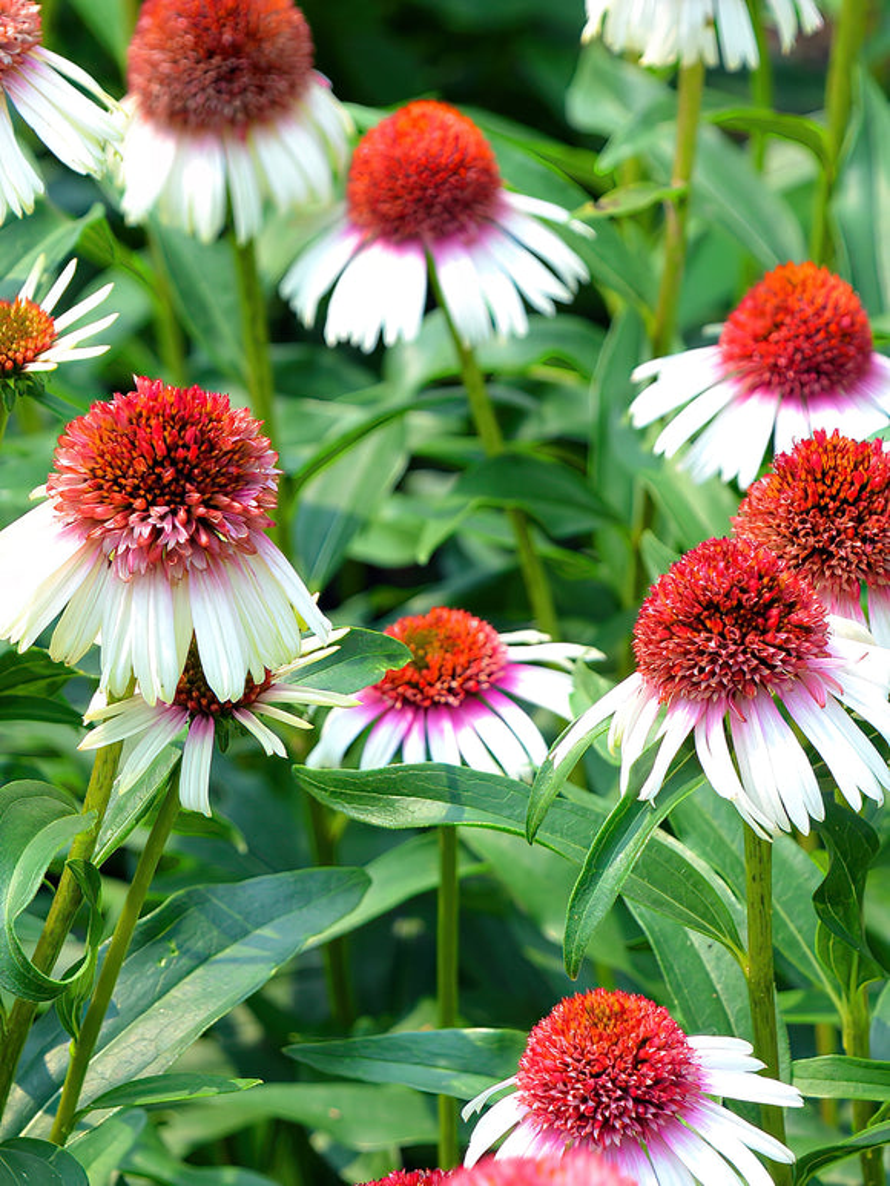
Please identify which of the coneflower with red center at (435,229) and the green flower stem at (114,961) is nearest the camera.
The green flower stem

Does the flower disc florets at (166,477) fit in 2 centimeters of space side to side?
Nope

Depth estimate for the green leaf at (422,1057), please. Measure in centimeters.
46.9 centimeters

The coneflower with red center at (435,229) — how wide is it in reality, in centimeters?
7.4 centimeters

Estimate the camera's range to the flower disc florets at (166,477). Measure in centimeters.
41.4 centimeters

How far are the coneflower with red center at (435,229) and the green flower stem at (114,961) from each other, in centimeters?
28.2 centimeters

